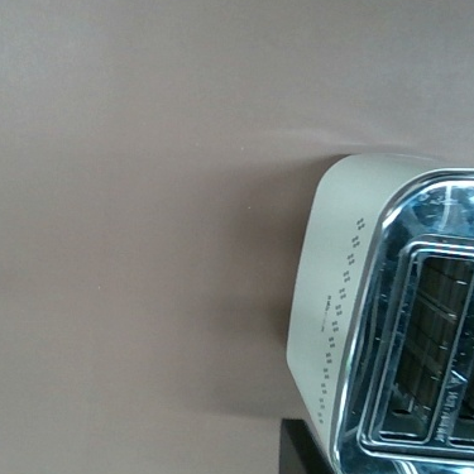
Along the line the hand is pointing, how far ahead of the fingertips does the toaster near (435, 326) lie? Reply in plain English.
Around 17.5 cm forward.

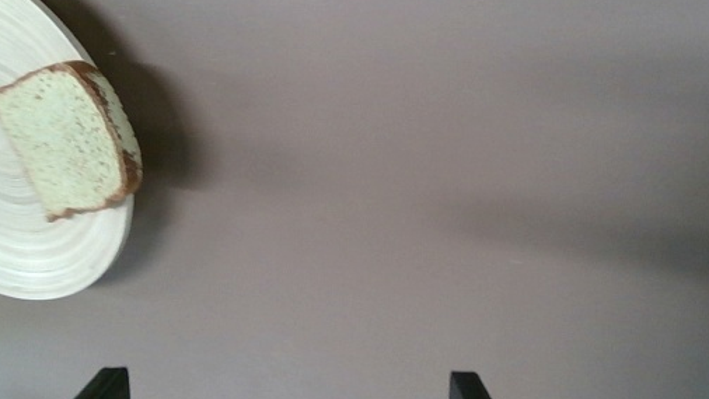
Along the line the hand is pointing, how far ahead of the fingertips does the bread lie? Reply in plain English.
Around 23.8 cm forward.

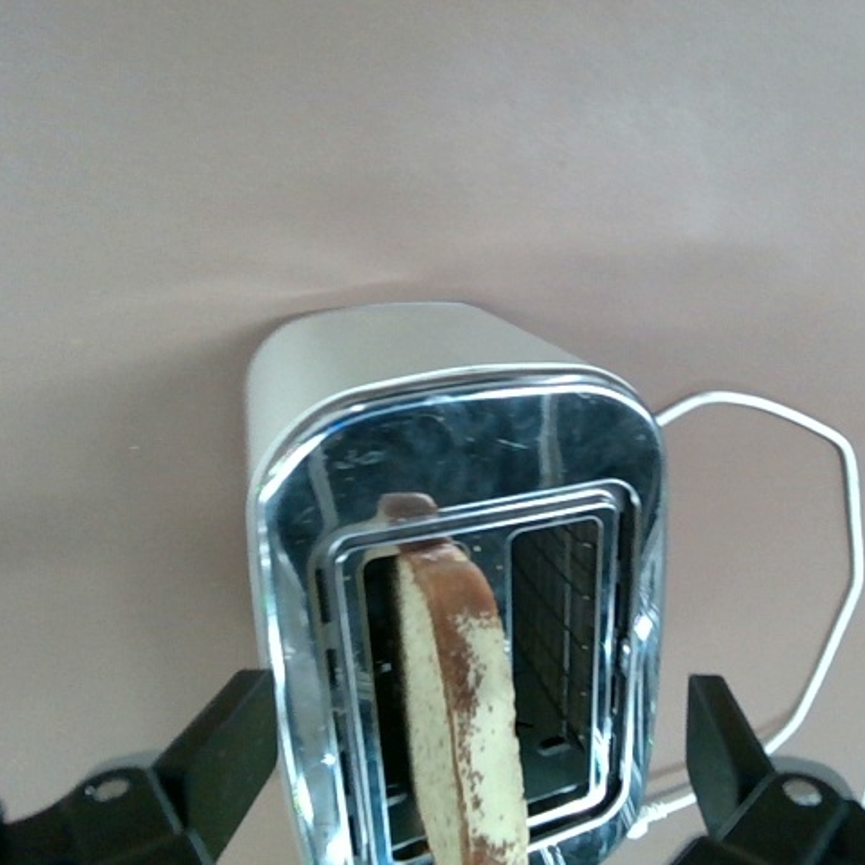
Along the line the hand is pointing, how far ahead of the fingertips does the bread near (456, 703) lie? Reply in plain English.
Around 1.9 cm forward.

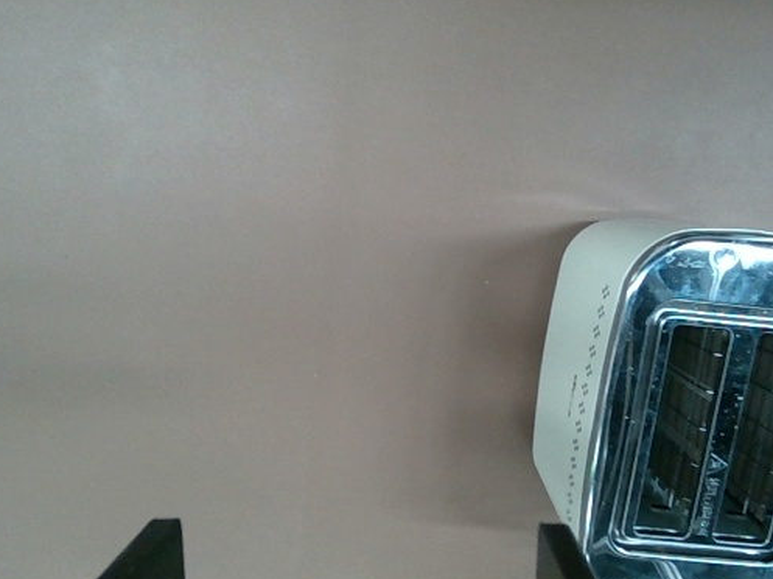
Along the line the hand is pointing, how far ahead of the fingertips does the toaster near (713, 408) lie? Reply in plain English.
Around 20.0 cm forward.

